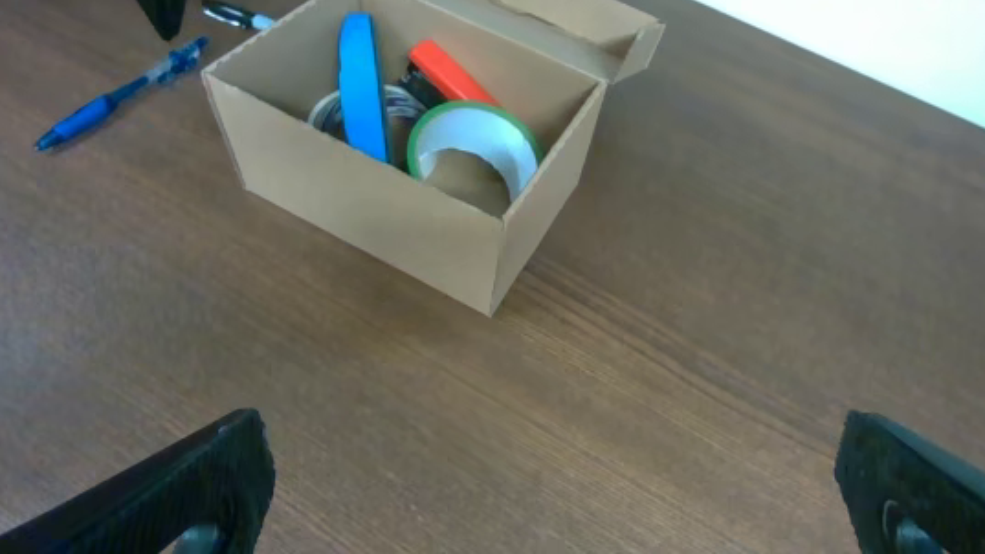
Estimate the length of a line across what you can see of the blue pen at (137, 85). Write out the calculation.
Real span ≈ 13.6 cm
Edges: (35, 146), (204, 47)
Span in pixels = √((204 − 35)² + (146 − 47)²) = 196 px
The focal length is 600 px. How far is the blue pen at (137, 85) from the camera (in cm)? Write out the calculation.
Depth = focal length × real span ÷ span in pixels = 600 × 13.6 ÷ 196 = 41.6 cm
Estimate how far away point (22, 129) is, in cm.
40.2
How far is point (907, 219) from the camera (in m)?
0.496
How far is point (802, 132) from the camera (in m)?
0.539
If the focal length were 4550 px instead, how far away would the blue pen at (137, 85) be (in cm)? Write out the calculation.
Depth = focal length × real span ÷ span in pixels = 4550 × 13.6 ÷ 196 = 315.7 cm
